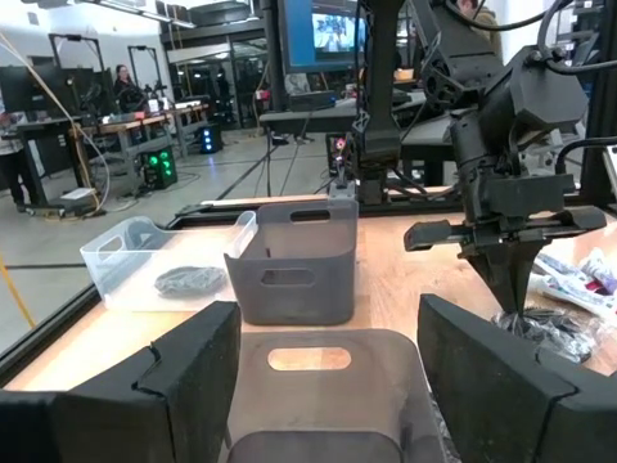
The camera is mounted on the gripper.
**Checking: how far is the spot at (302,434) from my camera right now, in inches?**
12.3 inches

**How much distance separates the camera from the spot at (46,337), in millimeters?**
449 millimeters

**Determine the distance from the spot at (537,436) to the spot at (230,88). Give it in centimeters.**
580.1 centimeters

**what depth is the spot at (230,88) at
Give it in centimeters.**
543.7 centimeters

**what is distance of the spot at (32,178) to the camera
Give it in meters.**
4.178 meters

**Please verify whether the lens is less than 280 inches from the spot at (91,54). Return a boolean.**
true

